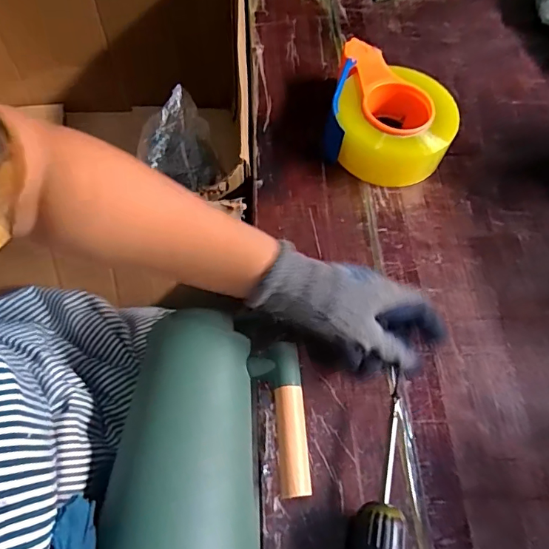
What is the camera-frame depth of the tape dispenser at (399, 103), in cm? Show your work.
Edges: (333, 95), (445, 155)
Real size parallel to the image plane ~ 14.8 cm
Size in the image = sqrt((445 - 333)**2 + (155 - 95)**2) = 127 px
Focal length ~ 460 px
Distance = focal length * real size / size in the image = 460 * 14.8 / 127 = 53.6 cm
